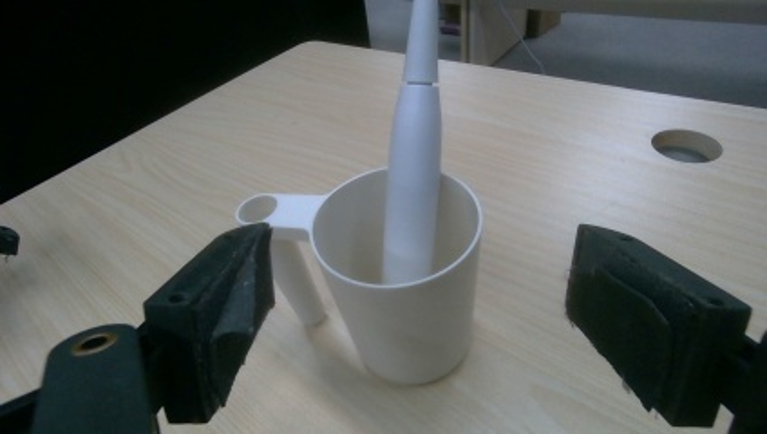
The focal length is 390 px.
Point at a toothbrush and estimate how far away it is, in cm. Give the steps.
Position in the image: (415, 154)
Endpoints: (392, 140), (440, 144)
Apparent span = √((440 - 392)² + (144 - 140)²) = 48 px
Real span ≈ 2.1 cm
Distance from the camera = focal length × real span / apparent span = 390 × 2.1 / 48 = 17.1 cm
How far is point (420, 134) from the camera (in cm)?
16.6
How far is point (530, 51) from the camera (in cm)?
184.5
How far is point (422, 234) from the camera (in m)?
0.182
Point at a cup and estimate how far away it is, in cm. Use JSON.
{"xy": [416, 330], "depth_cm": 16.9}
